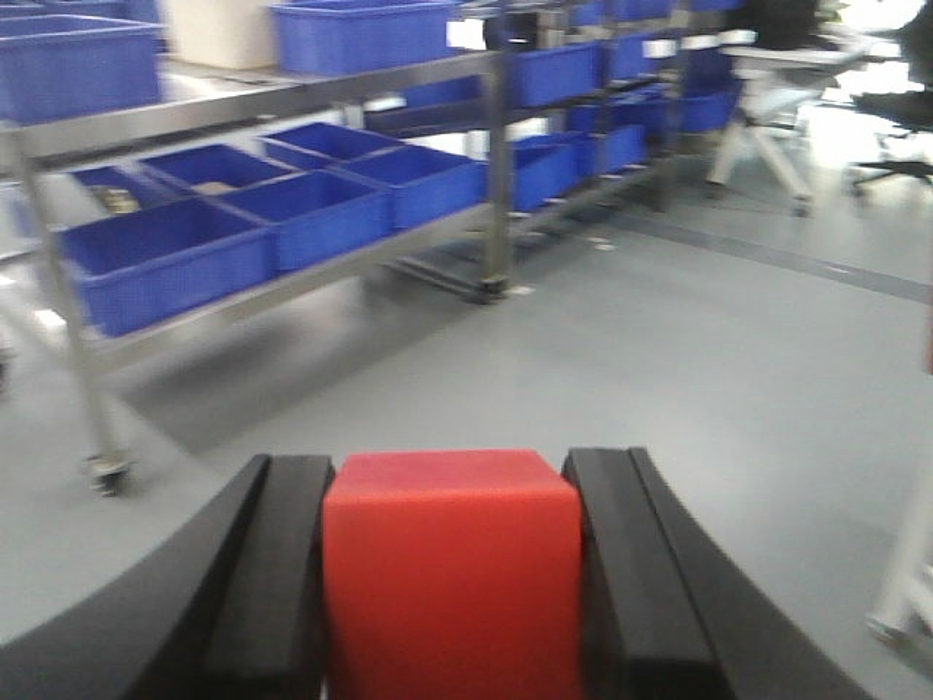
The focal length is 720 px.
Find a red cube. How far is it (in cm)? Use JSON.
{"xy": [452, 547], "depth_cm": 9.1}
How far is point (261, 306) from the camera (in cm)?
183.7
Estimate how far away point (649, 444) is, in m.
1.87
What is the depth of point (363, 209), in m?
2.07
